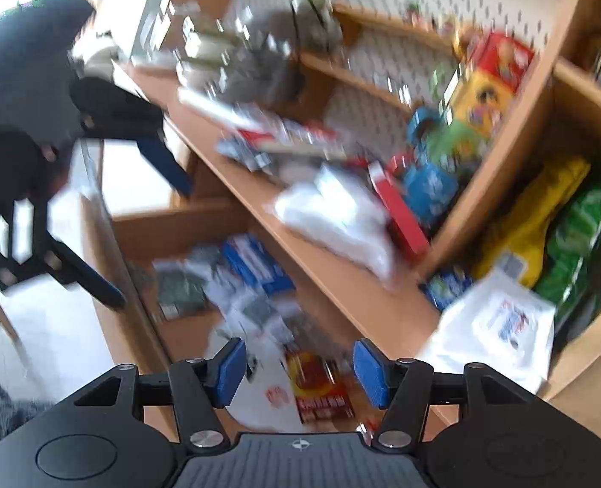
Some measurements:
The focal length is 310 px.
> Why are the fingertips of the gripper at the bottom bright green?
They aren't green; those fingertips are blue.
> Which one's nearer, the red packet seen at x=320, y=387 or the blue box seen at x=255, y=264? Answer in a sentence.
When the red packet seen at x=320, y=387 and the blue box seen at x=255, y=264 are compared by distance to the camera, the closer is the red packet.
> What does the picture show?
It shows a gripper's view of an open drawer and a cluttered wooden desk with shelves.
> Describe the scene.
A black gripper with blue fingertips is held over an open wooden drawer containing a few packets and other small items. Beside it is a cluttered wooden surface with plastic bags and colourful packages, with shelves and a white pegboard behind. Another dark gripper-like device with blue tips is blurred at the left.
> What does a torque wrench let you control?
How tightly a fastener is turned
> Guess how far the spot at pixel x=171, y=108 is from the lens. Answer in a sentence.
Looking through the camera, the spot at pixel x=171, y=108 is about 21.1 in away.
